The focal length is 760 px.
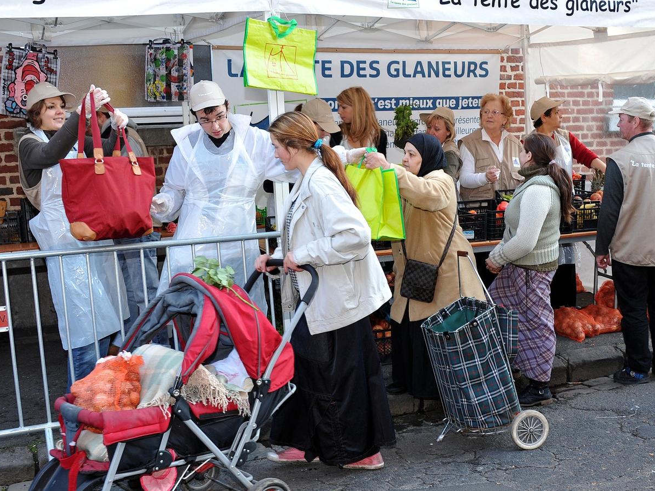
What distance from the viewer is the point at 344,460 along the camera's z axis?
4066 millimetres

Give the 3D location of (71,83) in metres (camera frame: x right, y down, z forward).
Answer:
(-2.38, -1.50, 7.12)

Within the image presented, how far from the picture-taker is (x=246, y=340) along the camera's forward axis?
3286 mm

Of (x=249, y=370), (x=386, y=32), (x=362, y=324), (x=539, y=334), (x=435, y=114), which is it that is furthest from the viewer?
(x=386, y=32)

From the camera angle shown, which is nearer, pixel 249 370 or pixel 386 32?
pixel 249 370

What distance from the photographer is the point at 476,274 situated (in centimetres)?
465

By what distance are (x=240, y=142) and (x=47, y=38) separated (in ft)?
10.6

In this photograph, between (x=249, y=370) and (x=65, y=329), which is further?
(x=65, y=329)

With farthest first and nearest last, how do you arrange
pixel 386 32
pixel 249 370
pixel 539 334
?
pixel 386 32, pixel 539 334, pixel 249 370

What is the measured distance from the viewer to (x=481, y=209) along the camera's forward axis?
5.84 m

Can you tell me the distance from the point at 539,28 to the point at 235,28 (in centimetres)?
365

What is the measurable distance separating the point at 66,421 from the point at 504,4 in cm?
386

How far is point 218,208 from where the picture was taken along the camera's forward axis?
4.58 meters

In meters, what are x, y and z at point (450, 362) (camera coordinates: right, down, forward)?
(0.68, 0.65, 4.17)

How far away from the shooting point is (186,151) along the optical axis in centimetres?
453

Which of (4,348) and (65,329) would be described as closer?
(65,329)

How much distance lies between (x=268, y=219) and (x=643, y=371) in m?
3.03

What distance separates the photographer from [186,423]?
3195 mm

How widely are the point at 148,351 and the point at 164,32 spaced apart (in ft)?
14.5

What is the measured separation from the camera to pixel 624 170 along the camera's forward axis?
5245 millimetres

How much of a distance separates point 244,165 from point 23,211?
108 inches

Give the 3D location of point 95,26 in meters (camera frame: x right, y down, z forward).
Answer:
(-2.02, -1.91, 6.68)

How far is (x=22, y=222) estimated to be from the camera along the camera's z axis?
6389 mm
